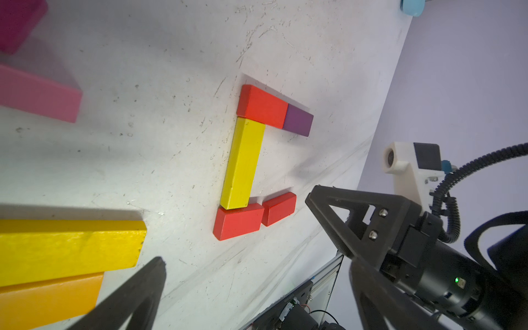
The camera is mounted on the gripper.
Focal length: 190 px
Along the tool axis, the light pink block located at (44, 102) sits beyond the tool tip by 2.2 centimetres.
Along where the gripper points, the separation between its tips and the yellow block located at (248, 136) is 11.5 centimetres.
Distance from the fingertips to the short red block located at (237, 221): 11.4 centimetres.
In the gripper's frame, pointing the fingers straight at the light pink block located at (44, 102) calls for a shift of 9.5 centimetres left and 7.4 centimetres up.
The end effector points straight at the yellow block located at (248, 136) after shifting 1.1 centimetres left and 2.6 centimetres up.
